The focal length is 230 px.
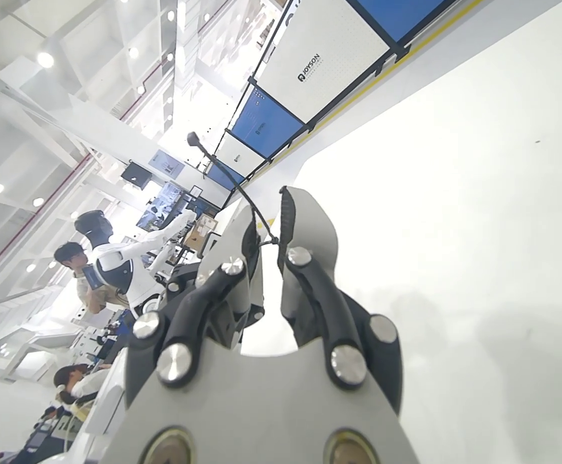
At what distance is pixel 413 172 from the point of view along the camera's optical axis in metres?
0.322

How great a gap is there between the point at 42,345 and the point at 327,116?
229.63 inches

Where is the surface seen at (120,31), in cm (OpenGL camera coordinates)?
(-241.2, 301.5, -300.5)

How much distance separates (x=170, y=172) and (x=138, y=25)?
2337mm

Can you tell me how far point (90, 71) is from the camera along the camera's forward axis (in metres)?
3.064

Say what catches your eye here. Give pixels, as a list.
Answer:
- thin black plastic zip tie [212, 159]

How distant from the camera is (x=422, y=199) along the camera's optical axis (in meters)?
0.288

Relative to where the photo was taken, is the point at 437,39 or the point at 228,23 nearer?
the point at 437,39

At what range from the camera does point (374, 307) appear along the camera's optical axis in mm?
280

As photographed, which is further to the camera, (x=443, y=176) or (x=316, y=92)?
(x=316, y=92)

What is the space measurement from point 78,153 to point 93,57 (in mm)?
1716

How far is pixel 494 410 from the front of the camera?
0.547ft

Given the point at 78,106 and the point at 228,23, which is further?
the point at 228,23

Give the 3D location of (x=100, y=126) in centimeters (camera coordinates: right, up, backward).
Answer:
(-267.0, 157.4, -314.6)

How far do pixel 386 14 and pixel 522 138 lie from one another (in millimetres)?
2255

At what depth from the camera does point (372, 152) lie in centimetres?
43.4

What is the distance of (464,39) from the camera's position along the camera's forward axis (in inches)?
50.36

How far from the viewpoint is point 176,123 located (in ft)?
15.888
